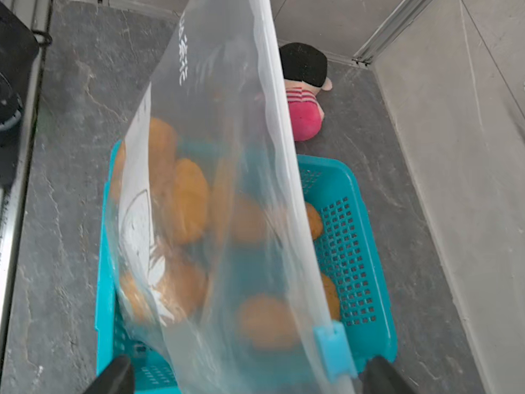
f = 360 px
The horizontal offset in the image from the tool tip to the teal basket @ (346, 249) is thirteen centimetres to the right.
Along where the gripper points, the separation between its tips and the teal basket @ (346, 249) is thirty-five centimetres.
